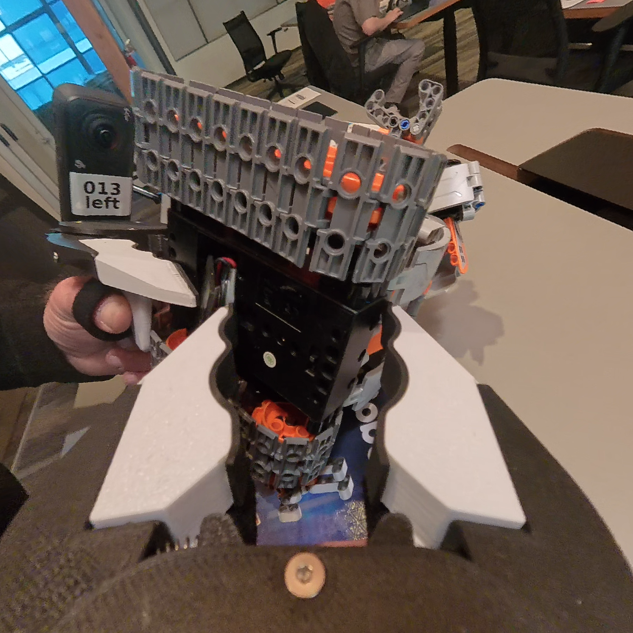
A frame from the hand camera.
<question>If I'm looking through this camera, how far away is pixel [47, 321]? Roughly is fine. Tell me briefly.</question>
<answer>Close to 23 centimetres.</answer>
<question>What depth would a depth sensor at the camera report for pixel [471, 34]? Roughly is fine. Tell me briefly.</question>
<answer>Approximately 396 centimetres.</answer>
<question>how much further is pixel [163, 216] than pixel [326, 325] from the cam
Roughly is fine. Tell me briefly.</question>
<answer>Roughly 61 centimetres.</answer>
